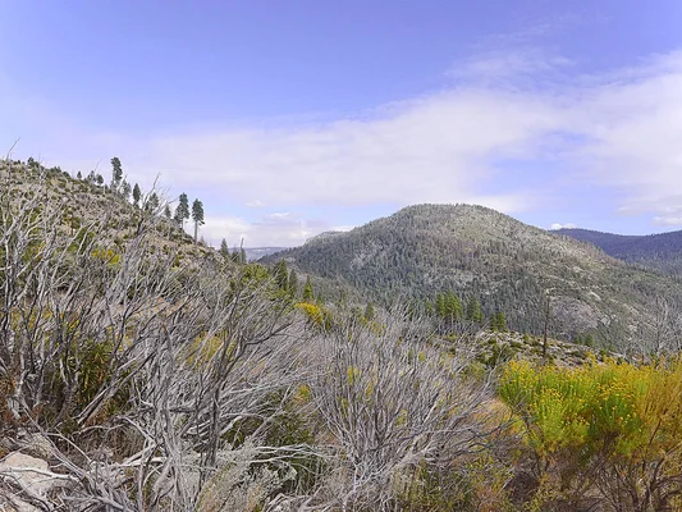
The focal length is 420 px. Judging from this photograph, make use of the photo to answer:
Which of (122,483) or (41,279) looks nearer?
(122,483)

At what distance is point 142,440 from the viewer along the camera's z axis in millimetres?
4872

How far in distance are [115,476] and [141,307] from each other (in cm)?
287

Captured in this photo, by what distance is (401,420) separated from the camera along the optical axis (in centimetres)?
653

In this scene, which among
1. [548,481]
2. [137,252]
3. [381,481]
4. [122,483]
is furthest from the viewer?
[548,481]

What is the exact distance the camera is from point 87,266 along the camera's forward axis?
5296 mm

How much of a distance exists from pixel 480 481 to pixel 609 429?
2.03 meters

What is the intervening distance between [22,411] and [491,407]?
764cm

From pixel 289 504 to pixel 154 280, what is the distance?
358cm

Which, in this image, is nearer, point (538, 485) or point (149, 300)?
point (149, 300)

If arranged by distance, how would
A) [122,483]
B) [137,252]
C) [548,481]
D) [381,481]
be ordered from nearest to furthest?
1. [122,483]
2. [381,481]
3. [137,252]
4. [548,481]

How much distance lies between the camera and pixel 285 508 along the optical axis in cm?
371

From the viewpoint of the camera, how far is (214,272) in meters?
7.15

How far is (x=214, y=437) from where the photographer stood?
2.79 meters

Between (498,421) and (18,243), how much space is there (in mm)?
7920

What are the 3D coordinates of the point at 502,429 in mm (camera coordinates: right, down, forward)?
(2531, 2727, 6647)

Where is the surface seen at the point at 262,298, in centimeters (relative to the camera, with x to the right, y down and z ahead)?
(-104, 58, 563)

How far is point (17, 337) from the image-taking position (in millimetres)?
4912

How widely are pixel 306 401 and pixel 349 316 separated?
6.54ft

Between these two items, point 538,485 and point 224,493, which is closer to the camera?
point 224,493

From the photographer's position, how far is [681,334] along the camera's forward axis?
22.0 meters

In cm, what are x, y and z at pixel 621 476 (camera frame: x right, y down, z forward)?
(413, 326, 626)

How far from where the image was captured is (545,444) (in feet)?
21.1
